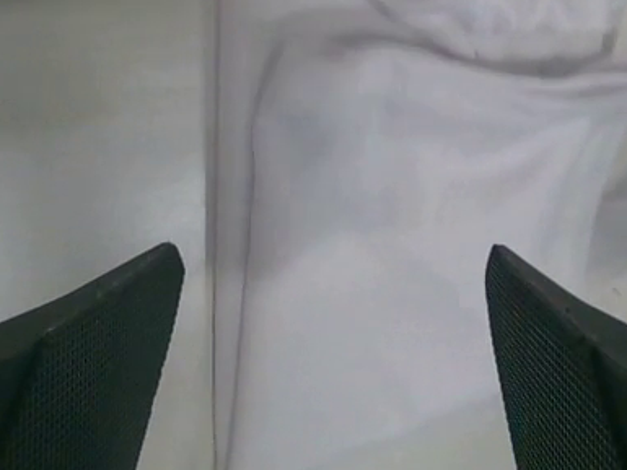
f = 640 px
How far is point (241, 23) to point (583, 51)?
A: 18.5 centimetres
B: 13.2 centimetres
A
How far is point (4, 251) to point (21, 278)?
1.0 centimetres
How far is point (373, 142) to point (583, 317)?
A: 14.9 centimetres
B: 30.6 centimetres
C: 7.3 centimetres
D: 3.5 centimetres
A
